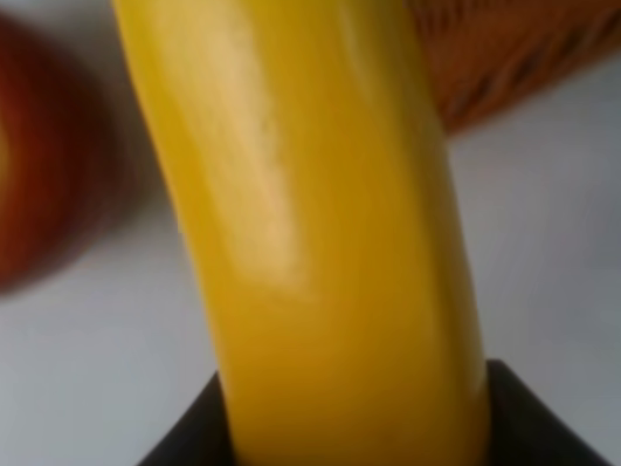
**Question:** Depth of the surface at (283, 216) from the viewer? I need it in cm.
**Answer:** 7.8

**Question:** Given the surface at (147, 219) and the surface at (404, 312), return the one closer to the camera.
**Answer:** surface at (404, 312)

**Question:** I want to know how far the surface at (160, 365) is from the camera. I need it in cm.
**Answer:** 24.5

